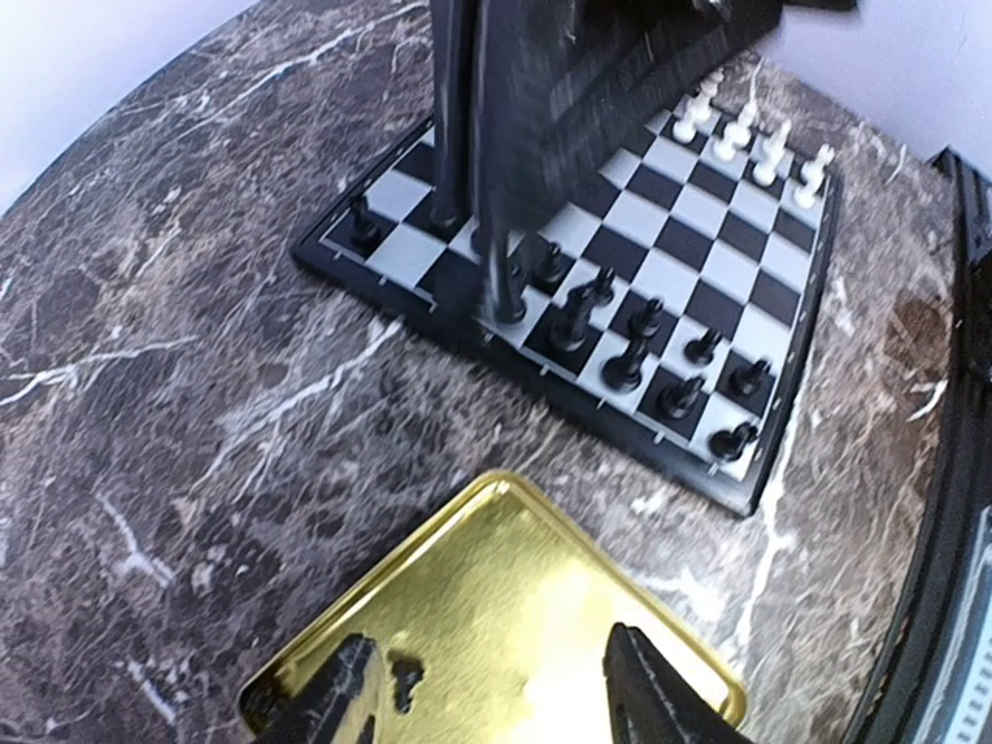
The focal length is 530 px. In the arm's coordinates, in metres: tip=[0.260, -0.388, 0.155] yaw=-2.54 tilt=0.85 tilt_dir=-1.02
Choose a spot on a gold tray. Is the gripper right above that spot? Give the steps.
Gold tray: pixel (501, 595)
Spot straight below the gripper: (478, 626)
Offset right in the picture ≈ 0.010 m
Offset up in the picture ≈ 0.015 m
Picture right, in the arm's axes = (cos(yaw), sin(yaw)) = (cos(-2.54), sin(-2.54)) = (-0.824, -0.566)
Picture up, in the arm's axes = (-sin(yaw), cos(yaw)) = (0.566, -0.824)
Move = offset right · picture right + offset up · picture up = 0.010 · (-0.824, -0.566) + 0.015 · (0.566, -0.824) = (0.000, -0.018) m
Target = tip + move = (0.260, -0.388) + (0.000, -0.018) = (0.260, -0.406) m
Distance to move = √(0.000² + (-0.018)²) = 0.018 m
Lined up (within 0.02 m)? 0.018 < 0.02, so yes
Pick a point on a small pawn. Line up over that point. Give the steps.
Small pawn: pixel (622, 371)
Spot straight below the gripper: (478, 626)
Offset right in the picture ≈ 0.069 m
Offset up in the picture ≈ 0.114 m
Picture right, in the arm's axes = (cos(yaw), sin(yaw)) = (cos(-2.54), sin(-2.54)) = (-0.824, -0.566)
Picture up, in the arm's axes = (-sin(yaw), cos(yaw)) = (0.566, -0.824)
Move = offset right · picture right + offset up · picture up = 0.069 · (-0.824, -0.566) + 0.114 · (0.566, -0.824) = (0.008, -0.133) m
Target = tip + move = (0.260, -0.388) + (0.008, -0.133) = (0.268, -0.521) m
Distance to move = √(0.008² + (-0.133)²) = 0.133 m
Lined up already (within 0.02 m)? 0.133 ≥ 0.02, so no
